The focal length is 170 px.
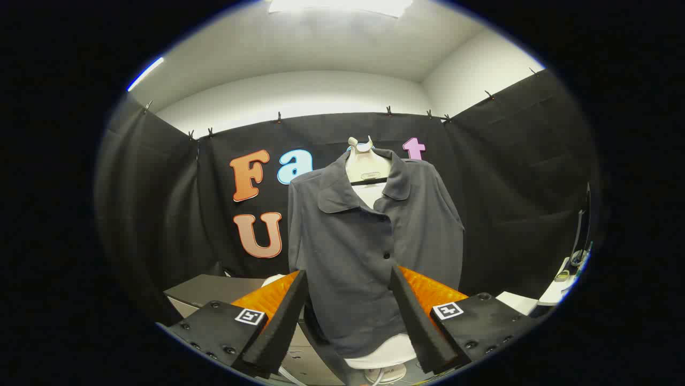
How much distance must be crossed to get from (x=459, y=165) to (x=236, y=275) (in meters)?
2.005

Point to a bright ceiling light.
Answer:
(342, 6)

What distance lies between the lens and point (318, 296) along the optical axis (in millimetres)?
326

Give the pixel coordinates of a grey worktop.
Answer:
(214, 292)

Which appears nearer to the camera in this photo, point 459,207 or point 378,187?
point 378,187

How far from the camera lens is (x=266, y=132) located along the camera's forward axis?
1.027 meters

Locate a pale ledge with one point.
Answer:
[556, 289]

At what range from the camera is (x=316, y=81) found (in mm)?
1597

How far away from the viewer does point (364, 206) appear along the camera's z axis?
37.8cm

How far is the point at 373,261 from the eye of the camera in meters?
0.361

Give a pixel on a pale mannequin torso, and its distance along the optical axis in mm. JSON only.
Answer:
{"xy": [368, 166], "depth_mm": 439}

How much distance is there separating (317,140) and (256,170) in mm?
468

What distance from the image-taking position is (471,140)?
105.0cm

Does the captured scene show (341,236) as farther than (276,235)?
No

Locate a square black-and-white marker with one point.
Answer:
(250, 316)

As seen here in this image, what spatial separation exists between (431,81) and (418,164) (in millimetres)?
2562

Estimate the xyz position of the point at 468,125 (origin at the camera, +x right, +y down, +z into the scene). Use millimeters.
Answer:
(1006, -669, 1042)

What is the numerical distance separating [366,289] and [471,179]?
1.263m

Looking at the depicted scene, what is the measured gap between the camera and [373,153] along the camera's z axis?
45.9 centimetres

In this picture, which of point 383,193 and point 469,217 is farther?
point 469,217

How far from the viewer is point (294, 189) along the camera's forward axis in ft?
1.323

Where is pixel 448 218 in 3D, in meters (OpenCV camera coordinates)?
(0.261, 0.068, 0.388)
